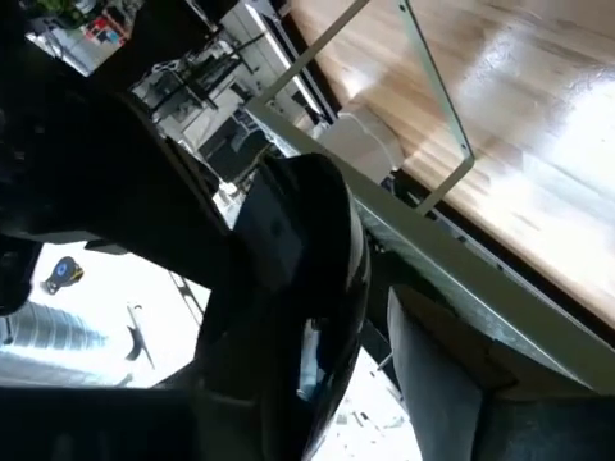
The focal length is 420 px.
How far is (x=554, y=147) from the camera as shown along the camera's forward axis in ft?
1.112

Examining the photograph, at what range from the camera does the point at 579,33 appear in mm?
237

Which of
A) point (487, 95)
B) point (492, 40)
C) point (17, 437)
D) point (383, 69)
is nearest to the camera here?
point (17, 437)

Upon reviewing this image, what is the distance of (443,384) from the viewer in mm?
72

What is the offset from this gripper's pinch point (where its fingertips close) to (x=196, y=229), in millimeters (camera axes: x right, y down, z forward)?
(-53, -20, 44)

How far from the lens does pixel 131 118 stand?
14.6 cm

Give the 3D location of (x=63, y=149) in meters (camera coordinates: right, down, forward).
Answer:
(-0.081, -0.027, 0.138)

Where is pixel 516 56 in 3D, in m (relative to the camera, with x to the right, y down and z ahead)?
(0.150, -0.125, 0.294)

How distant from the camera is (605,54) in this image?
233mm

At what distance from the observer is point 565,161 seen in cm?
33.9

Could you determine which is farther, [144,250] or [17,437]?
[144,250]

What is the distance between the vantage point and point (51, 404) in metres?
0.034

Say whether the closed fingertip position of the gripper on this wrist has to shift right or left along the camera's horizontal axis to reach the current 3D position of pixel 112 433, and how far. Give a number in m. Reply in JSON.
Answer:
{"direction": "left", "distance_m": 0.028}

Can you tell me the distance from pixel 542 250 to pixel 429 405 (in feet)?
1.704

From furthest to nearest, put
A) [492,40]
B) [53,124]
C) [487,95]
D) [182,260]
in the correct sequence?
[487,95] → [492,40] → [182,260] → [53,124]

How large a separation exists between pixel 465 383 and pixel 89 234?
0.132 metres

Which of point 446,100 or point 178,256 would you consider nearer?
point 178,256

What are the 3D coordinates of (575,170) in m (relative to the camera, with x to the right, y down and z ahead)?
(0.222, -0.049, 0.337)

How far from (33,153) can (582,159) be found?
357 mm

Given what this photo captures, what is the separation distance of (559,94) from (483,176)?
216 mm

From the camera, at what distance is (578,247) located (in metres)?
0.432

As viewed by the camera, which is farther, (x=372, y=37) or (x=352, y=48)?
(x=352, y=48)

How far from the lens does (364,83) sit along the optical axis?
1.966 feet

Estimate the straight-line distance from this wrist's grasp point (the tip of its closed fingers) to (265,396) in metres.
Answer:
0.054

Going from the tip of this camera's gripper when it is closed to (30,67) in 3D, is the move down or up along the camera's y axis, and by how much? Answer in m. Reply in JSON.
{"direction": "up", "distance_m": 0.067}

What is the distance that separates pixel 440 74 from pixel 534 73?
0.405ft
